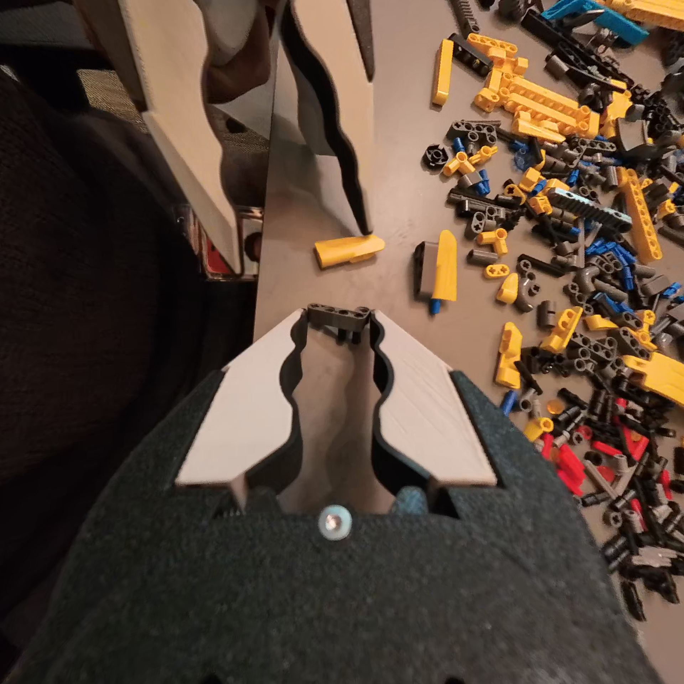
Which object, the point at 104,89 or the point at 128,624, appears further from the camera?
the point at 104,89

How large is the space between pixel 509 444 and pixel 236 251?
0.127 meters

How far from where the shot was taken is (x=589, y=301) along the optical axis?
185mm

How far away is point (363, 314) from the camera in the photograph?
147mm

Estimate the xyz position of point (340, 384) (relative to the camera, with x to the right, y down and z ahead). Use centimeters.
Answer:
(-0.1, 2.3, 15.2)

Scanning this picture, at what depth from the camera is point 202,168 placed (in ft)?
0.371

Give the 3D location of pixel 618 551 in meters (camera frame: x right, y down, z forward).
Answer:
(0.145, 0.110, 0.150)

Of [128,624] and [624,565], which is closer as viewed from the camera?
[128,624]

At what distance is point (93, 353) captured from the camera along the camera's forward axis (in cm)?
16.1

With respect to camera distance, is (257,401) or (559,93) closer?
(257,401)

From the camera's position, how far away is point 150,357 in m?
0.189

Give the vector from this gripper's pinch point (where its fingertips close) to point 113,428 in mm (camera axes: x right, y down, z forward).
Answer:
(-138, 66, 20)

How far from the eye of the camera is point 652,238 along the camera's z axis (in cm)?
19.9

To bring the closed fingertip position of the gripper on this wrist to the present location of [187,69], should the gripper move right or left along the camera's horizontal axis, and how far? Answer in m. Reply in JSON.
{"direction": "left", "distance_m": 0.055}

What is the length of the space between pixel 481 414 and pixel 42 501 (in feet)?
0.734

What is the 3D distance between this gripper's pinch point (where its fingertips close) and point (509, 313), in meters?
0.107

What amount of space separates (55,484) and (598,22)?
504 mm

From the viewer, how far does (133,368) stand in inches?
7.04

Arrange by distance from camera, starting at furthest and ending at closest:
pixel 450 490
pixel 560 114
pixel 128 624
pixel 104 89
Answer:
1. pixel 104 89
2. pixel 560 114
3. pixel 450 490
4. pixel 128 624

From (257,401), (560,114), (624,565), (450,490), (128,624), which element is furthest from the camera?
(560,114)

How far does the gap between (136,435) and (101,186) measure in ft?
0.514

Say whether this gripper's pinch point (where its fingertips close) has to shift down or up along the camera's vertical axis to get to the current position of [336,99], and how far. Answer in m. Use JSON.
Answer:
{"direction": "up", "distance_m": 0.093}

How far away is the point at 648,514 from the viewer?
0.155m

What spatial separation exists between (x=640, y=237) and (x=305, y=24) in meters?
0.246

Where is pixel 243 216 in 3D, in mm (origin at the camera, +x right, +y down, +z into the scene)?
(-60, -77, 176)

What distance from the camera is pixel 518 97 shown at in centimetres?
20.6

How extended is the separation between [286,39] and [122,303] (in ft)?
0.522
